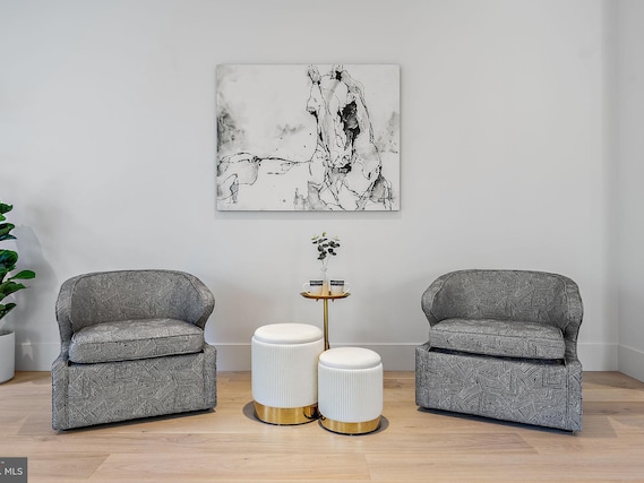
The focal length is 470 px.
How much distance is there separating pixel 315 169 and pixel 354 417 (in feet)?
5.85

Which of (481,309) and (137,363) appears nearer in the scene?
(137,363)

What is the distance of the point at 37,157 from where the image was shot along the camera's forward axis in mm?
3363

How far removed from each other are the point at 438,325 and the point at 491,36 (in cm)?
218

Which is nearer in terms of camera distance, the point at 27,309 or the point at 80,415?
the point at 80,415

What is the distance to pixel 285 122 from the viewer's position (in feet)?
11.1

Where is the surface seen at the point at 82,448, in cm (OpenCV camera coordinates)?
(-110, 95, 213)

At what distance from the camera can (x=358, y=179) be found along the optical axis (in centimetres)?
341

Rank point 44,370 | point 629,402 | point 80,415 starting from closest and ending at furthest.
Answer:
point 80,415 → point 629,402 → point 44,370

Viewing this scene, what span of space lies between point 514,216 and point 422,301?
1.19 metres

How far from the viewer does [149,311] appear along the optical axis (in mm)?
2933

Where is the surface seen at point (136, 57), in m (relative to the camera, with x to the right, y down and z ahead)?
(-1.34, -1.33, 3.38)

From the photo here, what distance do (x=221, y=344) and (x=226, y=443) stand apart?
1279mm

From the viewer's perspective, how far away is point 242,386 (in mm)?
3073

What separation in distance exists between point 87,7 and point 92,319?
2249 mm

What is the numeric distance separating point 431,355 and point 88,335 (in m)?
1.80

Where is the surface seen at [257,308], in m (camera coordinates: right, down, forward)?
(-0.47, 0.49, 3.45)

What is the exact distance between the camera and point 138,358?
2.43 metres

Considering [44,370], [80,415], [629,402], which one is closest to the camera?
[80,415]

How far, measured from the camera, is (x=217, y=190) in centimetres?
338

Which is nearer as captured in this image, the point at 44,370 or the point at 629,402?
the point at 629,402

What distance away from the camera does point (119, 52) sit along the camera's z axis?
3373 mm

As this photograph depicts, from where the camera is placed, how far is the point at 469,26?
3.44 meters
